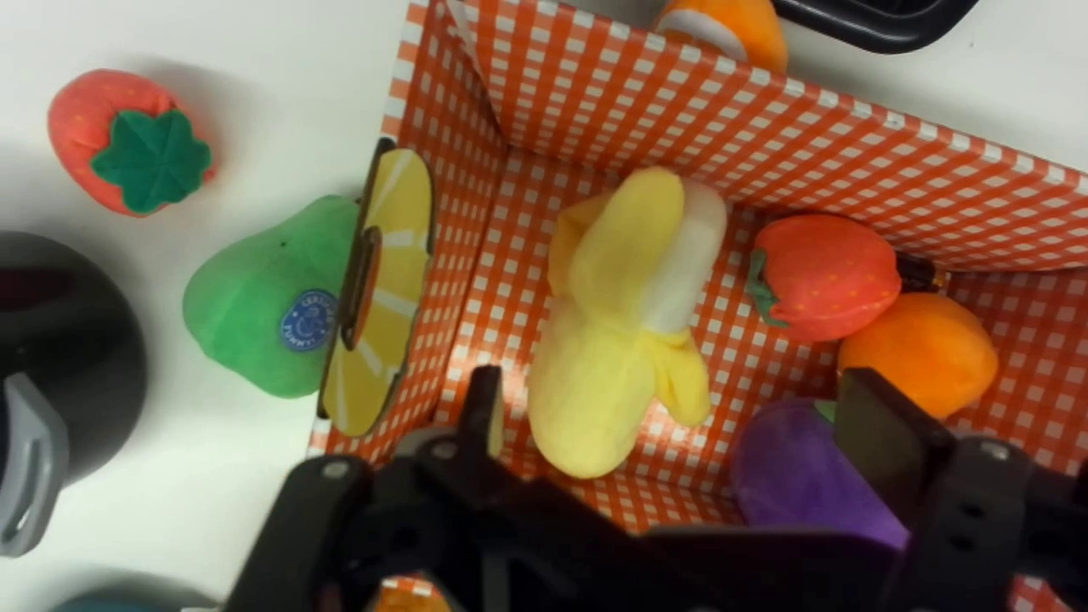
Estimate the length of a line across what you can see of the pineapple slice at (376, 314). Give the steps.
Actual size ≈ 7.8 cm
Edge pixels: (347, 436), (415, 152)
Size in pixels = √((415 − 347)² + (436 − 152)²) = 292 px
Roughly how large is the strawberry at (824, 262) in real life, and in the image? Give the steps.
Actual size ≈ 5.0 cm
Edge pixels: (824, 213), (824, 341)
Size in pixels = 341 − 213 = 128 px
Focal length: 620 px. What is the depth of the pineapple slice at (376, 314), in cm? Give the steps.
Distance from the camera = focal length × actual size ÷ size in pixels = 620 × 7.8 ÷ 292 = 16.6 cm
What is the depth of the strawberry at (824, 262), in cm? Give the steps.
Distance from the camera = focal length × actual size ÷ size in pixels = 620 × 5.0 ÷ 128 = 24.2 cm
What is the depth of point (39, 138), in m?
0.27
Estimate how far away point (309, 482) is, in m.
0.10
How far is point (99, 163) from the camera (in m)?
0.23
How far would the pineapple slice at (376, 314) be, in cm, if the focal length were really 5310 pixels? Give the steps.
Distance from the camera = focal length × actual size ÷ size in pixels = 5310 × 7.8 ÷ 292 = 141.8 cm
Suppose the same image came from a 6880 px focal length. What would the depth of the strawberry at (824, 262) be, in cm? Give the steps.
Distance from the camera = focal length × actual size ÷ size in pixels = 6880 × 5.0 ÷ 128 = 268.8 cm
